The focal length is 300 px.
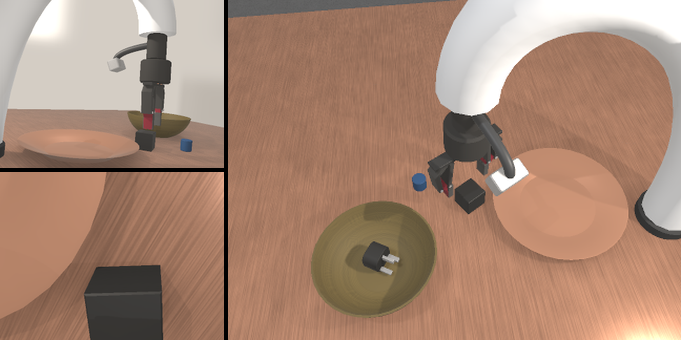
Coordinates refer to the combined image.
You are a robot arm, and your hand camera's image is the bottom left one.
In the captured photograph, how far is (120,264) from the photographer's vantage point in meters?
0.173

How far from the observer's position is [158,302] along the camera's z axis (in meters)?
0.138

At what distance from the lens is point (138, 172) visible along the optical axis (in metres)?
0.156

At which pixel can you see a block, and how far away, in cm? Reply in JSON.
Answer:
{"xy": [125, 311], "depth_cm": 14.2}

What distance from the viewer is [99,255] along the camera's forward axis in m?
0.173
